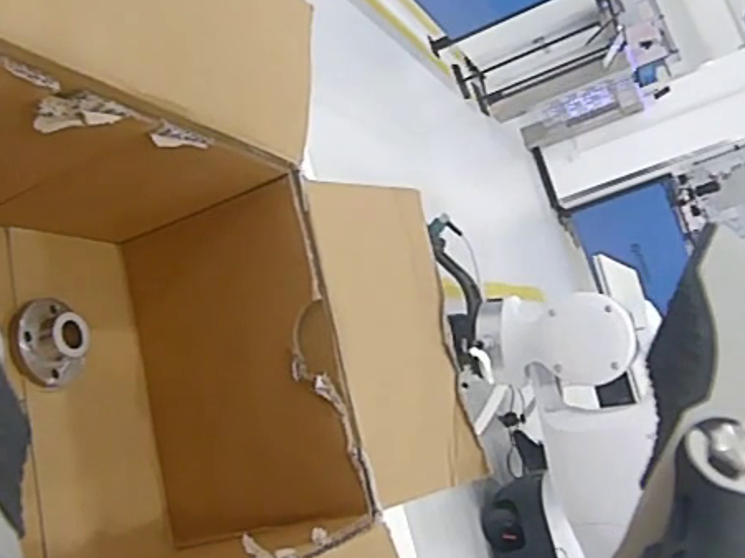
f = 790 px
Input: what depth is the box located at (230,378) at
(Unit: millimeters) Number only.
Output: 546
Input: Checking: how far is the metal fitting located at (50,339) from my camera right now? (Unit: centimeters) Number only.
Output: 49.8
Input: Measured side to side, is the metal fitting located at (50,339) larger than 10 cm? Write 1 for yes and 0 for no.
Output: 0
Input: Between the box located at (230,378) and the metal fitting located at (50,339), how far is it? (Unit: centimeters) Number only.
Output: 12.5
